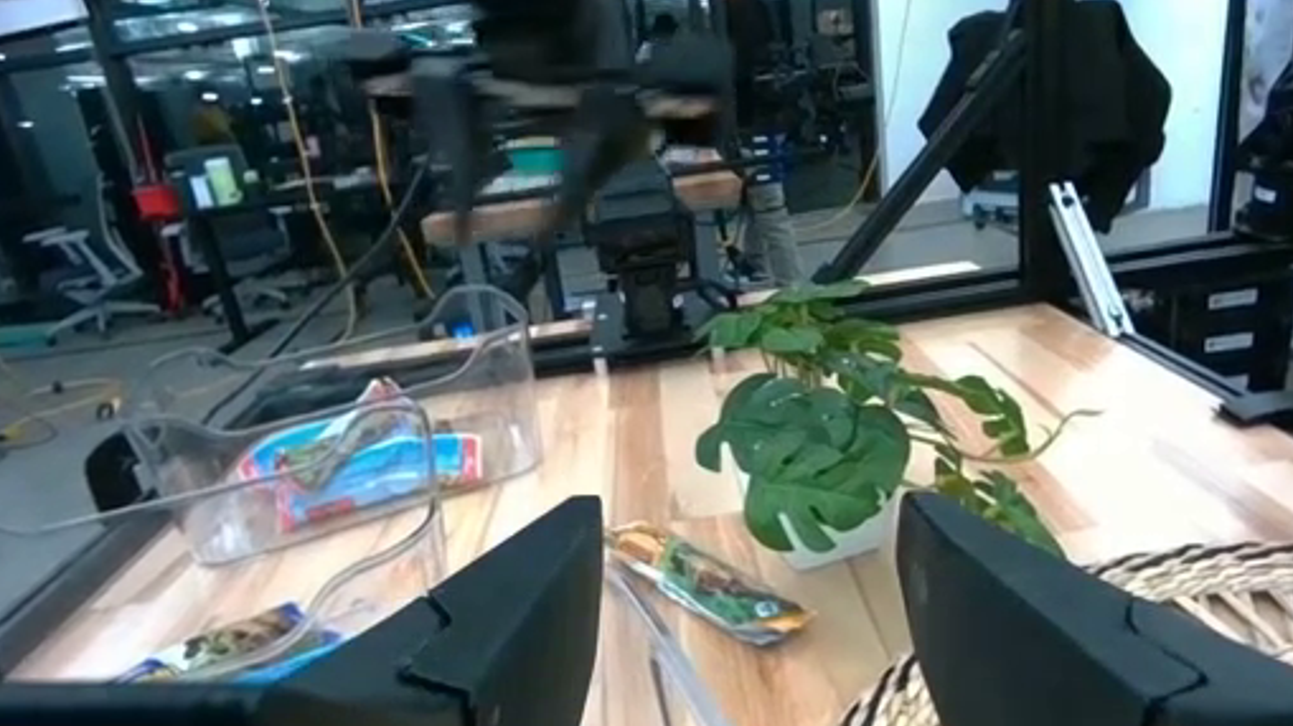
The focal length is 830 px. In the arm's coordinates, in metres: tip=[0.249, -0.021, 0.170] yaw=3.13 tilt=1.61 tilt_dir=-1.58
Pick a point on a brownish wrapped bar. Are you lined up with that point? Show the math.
Brownish wrapped bar: at (689, 577)
Going straight down, the gripper lands: below the picture
Gap right in the picture ≈ -0.030 m
Gap up in the picture ≈ 0.270 m
Picture right, in the arm's axes = (cos(yaw), sin(yaw)) = (cos(3.13), sin(3.13)) = (-1.000, 0.012)
Picture up, in the arm's axes = (-sin(yaw), cos(yaw)) = (-0.012, -1.000)
Move = gap right * picture right + gap up * picture up = -0.030 * (-1.000, 0.012) + 0.270 * (-0.012, -1.000) = (0.027, -0.270) m
New position = tip + move = (0.249, -0.021) + (0.027, -0.270) = (0.276, -0.291) m
Length of the move = sqrt(0.027^2 + (-0.270)^2) = 0.271 m
Lined up (within 0.02 m)? 0.271 >= 0.02, so no
